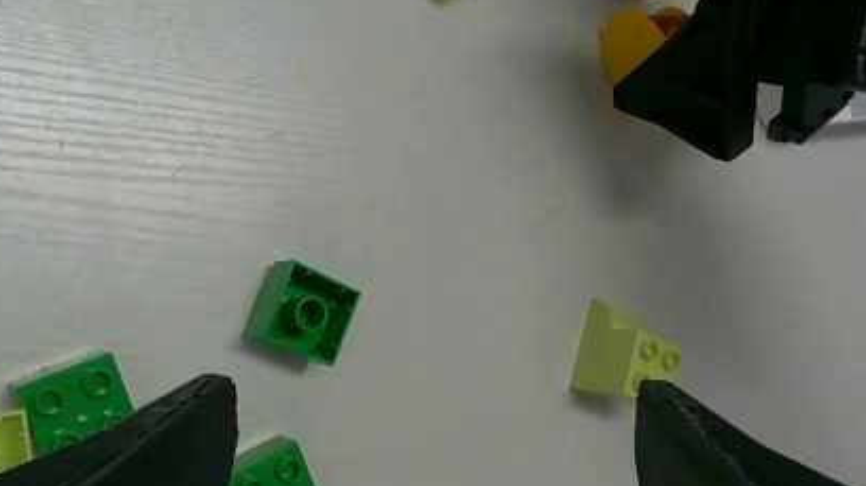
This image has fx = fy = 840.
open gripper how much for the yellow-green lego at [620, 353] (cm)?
4.9 centimeters
